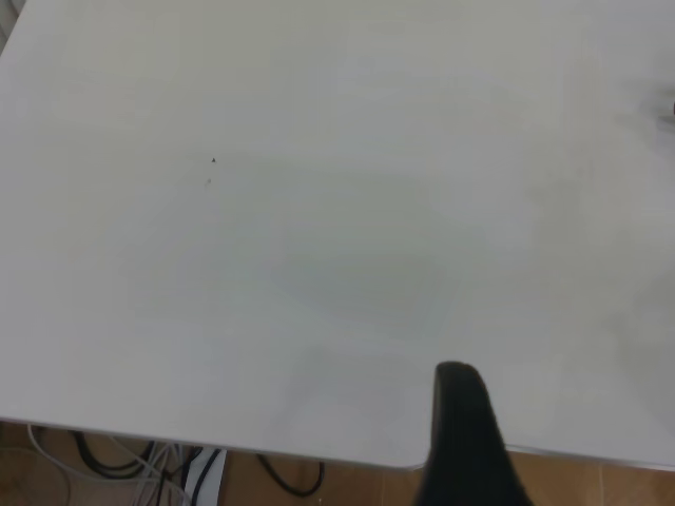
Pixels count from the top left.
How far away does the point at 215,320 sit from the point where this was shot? 49.6 cm.
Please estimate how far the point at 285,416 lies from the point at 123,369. 12.5 cm.
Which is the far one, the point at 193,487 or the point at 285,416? The point at 193,487.
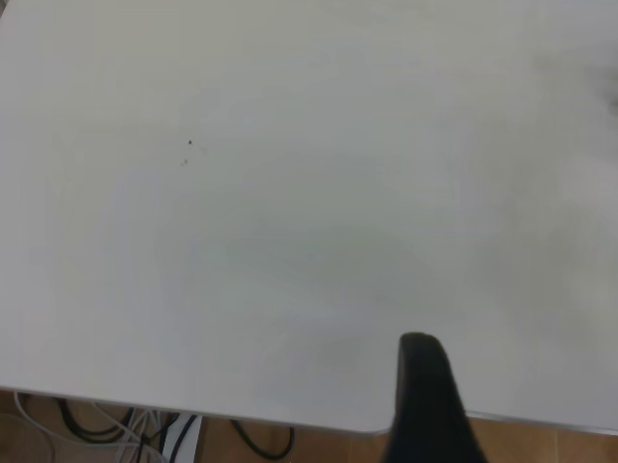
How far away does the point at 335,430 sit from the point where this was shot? 45.3 cm.
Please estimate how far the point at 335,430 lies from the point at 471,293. 15.6 cm.
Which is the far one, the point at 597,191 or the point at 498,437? The point at 498,437.
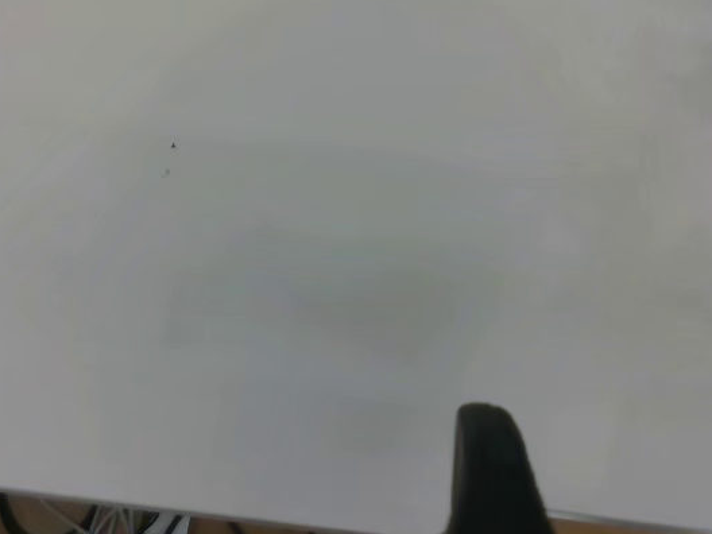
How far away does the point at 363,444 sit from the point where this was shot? 47.4 cm.
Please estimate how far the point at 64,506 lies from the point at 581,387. 113.3 cm.
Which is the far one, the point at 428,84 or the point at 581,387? The point at 428,84.
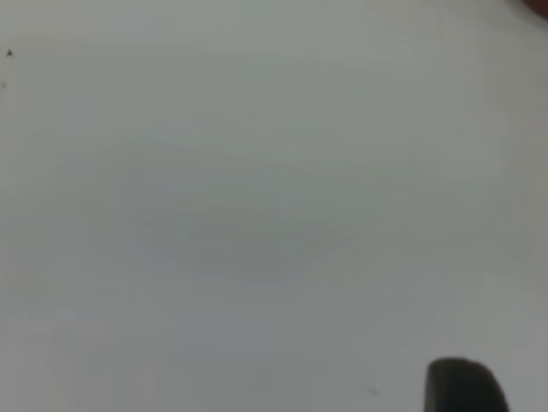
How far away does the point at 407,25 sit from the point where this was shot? 56.8 cm.
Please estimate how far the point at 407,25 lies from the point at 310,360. 20.7 cm.
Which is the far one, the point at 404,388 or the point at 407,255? The point at 407,255.
